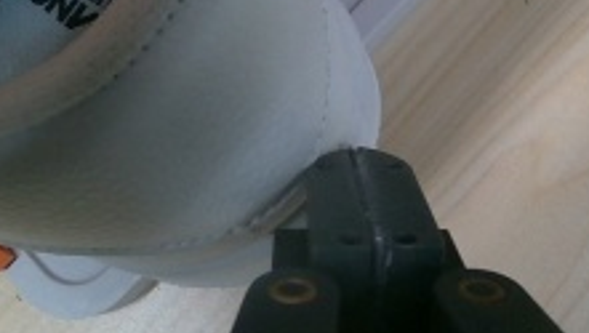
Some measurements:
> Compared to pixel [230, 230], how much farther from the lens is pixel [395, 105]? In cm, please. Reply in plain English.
The depth gap between pixel [230, 230] and the farther pixel [395, 105] is 6.5 centimetres.
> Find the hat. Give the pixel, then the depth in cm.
No hat in view, so I can't say.
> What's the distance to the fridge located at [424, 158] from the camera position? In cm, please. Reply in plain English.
I can't spot any fridge.
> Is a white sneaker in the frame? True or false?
True
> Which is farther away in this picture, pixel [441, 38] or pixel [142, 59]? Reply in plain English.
In this photo, of pixel [441, 38] and pixel [142, 59], the more distant one is pixel [441, 38].
